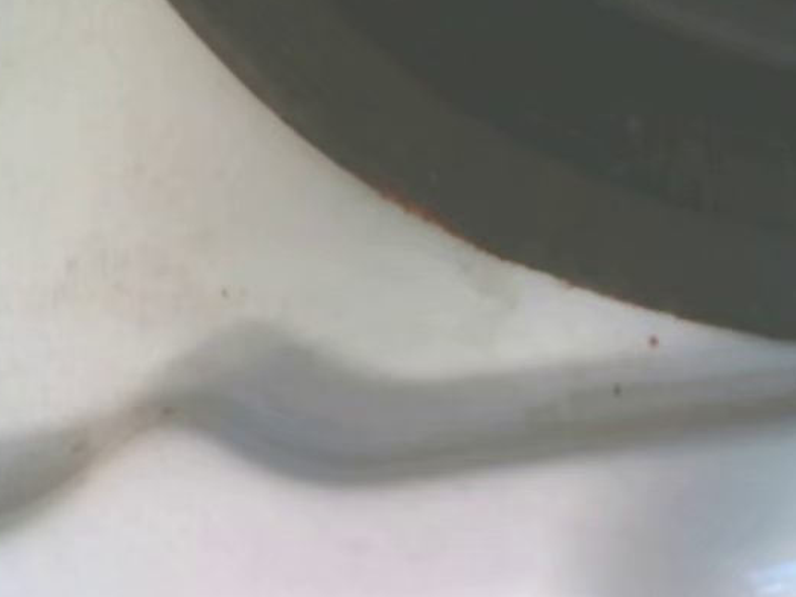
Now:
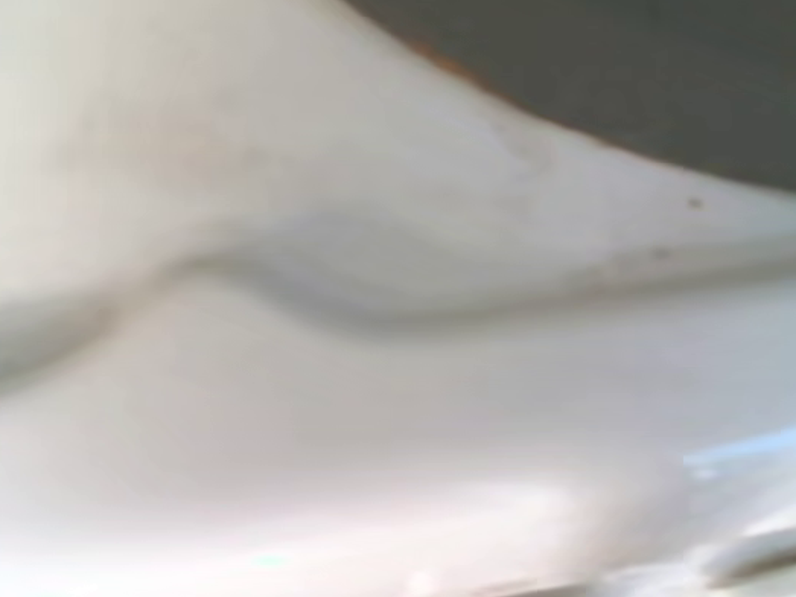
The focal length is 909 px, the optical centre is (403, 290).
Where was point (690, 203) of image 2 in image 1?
[648, 341]
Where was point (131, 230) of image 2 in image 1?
[110, 366]
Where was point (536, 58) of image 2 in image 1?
[502, 204]
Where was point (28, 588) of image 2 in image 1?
out of view
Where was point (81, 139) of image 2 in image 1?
[65, 279]
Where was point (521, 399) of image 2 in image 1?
[473, 544]
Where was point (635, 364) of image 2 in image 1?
[584, 511]
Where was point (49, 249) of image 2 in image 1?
[31, 384]
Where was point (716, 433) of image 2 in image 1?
[661, 576]
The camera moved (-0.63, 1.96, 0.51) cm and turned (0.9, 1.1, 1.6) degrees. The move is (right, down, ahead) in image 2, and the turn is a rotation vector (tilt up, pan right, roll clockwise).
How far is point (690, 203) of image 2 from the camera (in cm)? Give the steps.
In image 1: (648, 341)
Lens distortion: small
With the camera's turn undone = (648, 341) rotated by (-0.9, -1.1, -1.6) degrees = (631, 348)
Parallax in y = 348 − 203 = 145 px
Pixels from centre = 348 − 290 = 58 px
Depth = (focal length × move down − pixels from centre × move ahead) / parallax = (909 × 1.96 − 58 × 0.51) / 145 = (1781.64 − 29.58) / 145 = 1752.06 / 145 = 12.1 cm
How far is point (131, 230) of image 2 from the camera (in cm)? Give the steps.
In image 1: (110, 366)
Lens distortion: small
With the camera's turn undone = (110, 366) rotated by (-0.9, -1.1, -1.6) degrees = (93, 389)
Parallax in y = 389 − 230 = 159 px
Pixels from centre = 389 − 290 = 99 px
Depth = (focal length × move down − pixels from centre × move ahead) / parallax = (909 × 1.96 − 99 × 0.51) / 159 = (1781.64 − 50.49) / 159 = 1731.15 / 159 = 10.9 cm
